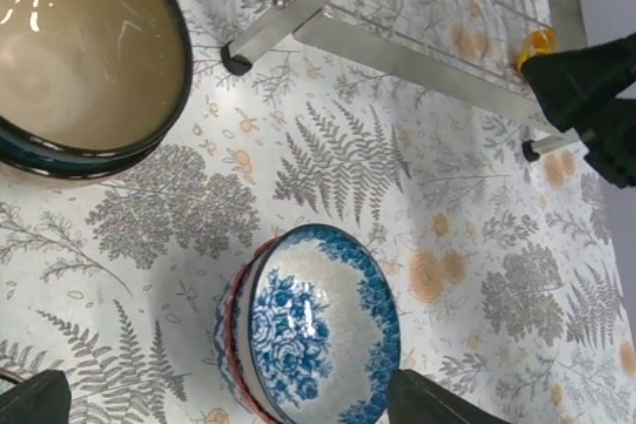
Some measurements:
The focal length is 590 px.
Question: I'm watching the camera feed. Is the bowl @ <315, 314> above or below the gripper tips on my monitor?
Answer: The bowl @ <315, 314> appears above the gripper tips in the picture.

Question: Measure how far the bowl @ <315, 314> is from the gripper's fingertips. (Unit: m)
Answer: The bowl @ <315, 314> is located 0.231 m from the end effector's fingertips.

